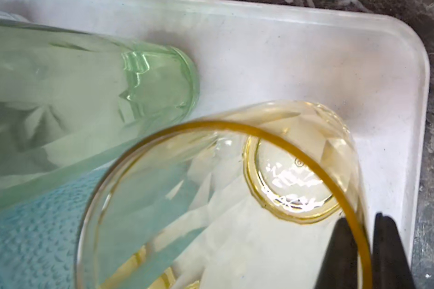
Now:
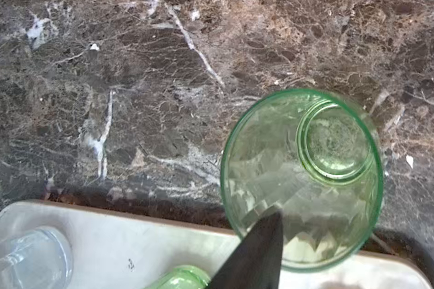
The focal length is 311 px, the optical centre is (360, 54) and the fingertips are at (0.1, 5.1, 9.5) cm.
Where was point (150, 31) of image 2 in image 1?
out of view
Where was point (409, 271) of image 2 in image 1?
[399, 26]
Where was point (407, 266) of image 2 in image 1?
[396, 22]
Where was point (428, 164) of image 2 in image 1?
out of view
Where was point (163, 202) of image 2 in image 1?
out of view
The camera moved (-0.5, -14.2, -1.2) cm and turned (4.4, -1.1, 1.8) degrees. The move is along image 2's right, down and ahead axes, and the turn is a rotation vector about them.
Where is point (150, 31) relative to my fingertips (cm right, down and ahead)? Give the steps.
In image 1: out of view, so can't triangulate
Depth by eye ~ 26.8 cm
Right of the camera = (x - centre x) * depth / focal length = (150 - 360) * 26.8 / 311 = -18.1 cm
Down from the camera = (y - centre y) * depth / focal length = (31 - 54) * 26.8 / 311 = -2.0 cm
Offset = (right, down, depth) - fingertips = (-18.1, -2.0, 26.8) - (0.1, 5.1, 9.5) = (-18.2, -7.1, 17.3) cm
Between the fingers? no
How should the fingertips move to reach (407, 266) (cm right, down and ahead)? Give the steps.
In image 1: (396, 22)
Lens distortion: small, but non-square pixels can throw off triangulation
Depth by eye ~ 21.8 cm
Right of the camera ~ 3.3 cm
Down from the camera ~ 13.8 cm
Offset = (right, down, depth) - fingertips = (3.3, 13.8, 21.8) - (0.1, 5.1, 9.5) = (3.2, 8.7, 12.3) cm
Between the fingers? no
